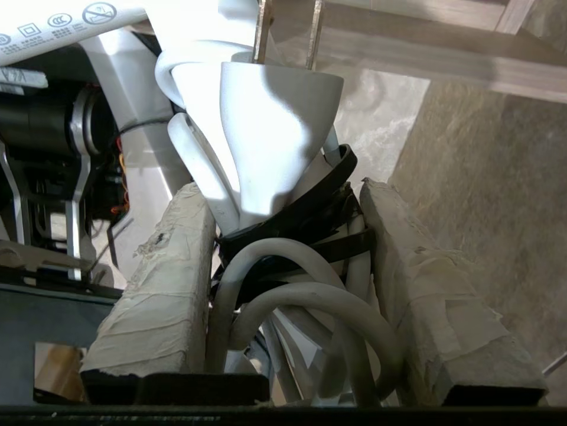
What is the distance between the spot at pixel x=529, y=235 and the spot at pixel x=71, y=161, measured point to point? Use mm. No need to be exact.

626 mm.

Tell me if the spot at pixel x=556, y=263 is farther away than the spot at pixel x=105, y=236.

No.

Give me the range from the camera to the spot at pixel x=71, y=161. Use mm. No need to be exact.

578 mm.

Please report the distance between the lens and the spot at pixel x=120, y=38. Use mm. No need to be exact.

426 mm.

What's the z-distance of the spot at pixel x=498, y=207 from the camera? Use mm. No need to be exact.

456 mm.

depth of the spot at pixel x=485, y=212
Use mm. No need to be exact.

478 mm.

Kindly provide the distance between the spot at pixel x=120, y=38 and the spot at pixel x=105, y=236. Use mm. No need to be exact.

385 mm.

